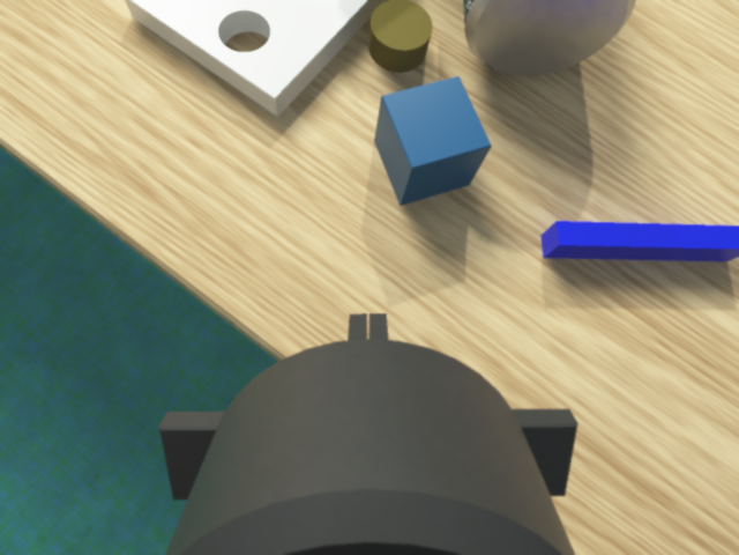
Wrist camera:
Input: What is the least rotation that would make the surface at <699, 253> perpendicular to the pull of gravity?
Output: 89 deg
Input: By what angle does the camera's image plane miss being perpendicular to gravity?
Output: 18 deg
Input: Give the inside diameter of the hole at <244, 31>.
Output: 2.5 centimeters
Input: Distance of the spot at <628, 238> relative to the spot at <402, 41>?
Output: 14.1 centimeters
